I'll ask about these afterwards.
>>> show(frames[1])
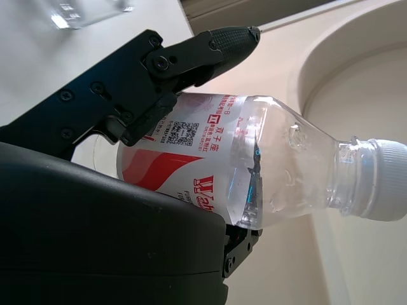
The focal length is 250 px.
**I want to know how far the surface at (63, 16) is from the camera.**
approximately 295 millimeters

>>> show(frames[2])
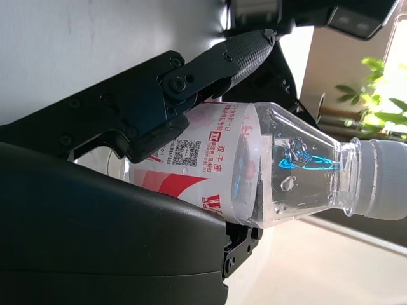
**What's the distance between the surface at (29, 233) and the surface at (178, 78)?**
approximately 58 millimeters

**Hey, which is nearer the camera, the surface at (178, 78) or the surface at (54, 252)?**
the surface at (54, 252)

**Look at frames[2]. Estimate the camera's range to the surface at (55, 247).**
approximately 49 millimeters

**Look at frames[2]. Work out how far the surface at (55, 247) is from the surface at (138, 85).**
approximately 50 millimeters

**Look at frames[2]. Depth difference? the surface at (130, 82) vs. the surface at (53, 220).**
approximately 27 millimeters

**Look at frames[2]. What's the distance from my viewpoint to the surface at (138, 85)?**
approximately 78 millimeters

